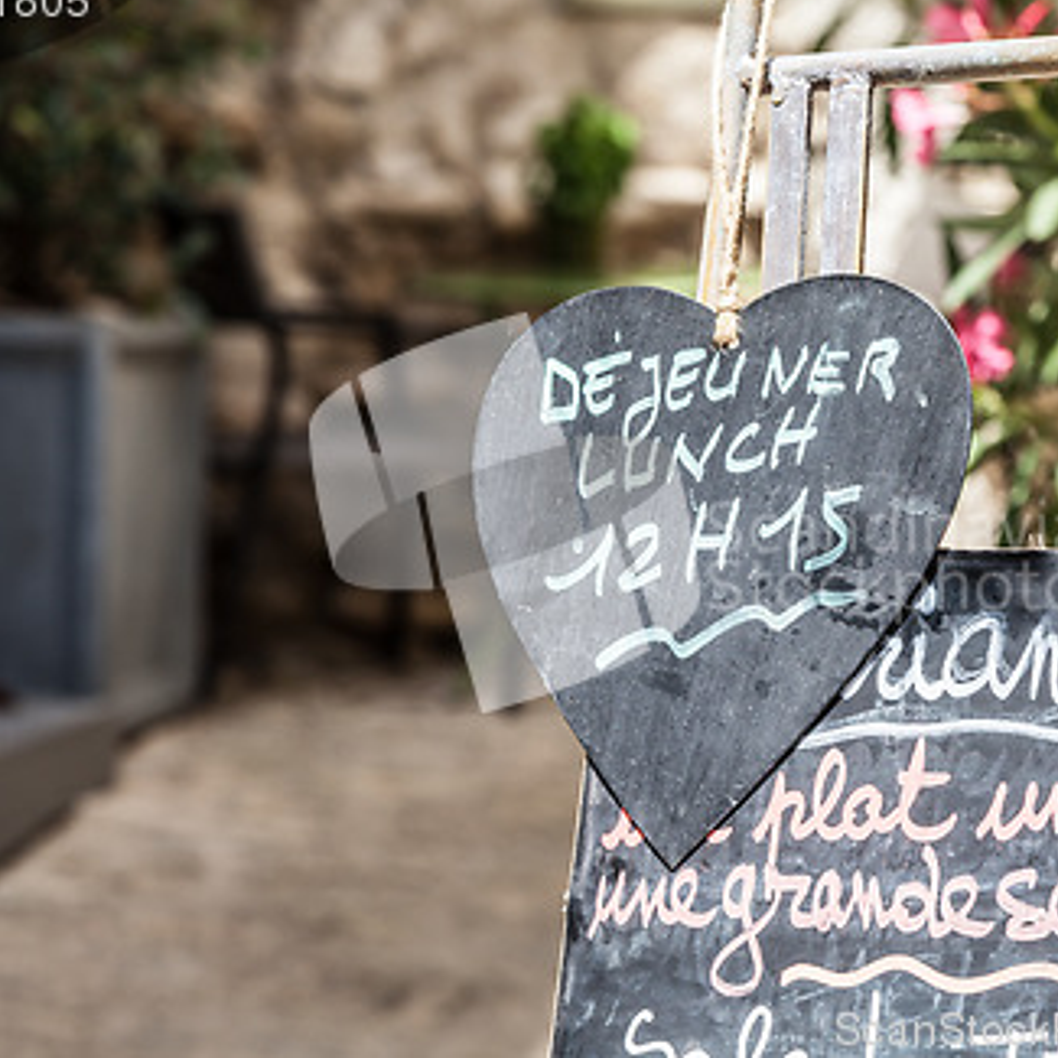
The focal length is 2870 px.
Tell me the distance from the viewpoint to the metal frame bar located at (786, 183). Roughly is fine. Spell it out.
four feet

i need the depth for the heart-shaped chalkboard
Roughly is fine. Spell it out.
four feet

